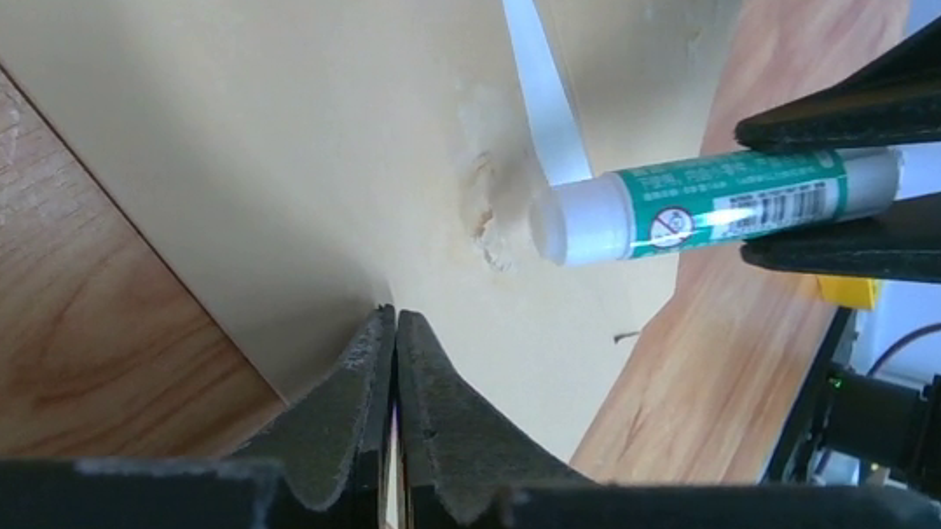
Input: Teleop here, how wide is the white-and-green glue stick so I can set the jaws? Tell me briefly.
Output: The white-and-green glue stick: about 0.018m.
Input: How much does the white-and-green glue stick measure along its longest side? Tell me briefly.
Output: Maybe 0.079m.
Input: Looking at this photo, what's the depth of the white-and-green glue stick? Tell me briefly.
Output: It's roughly 0.152m from the lens.
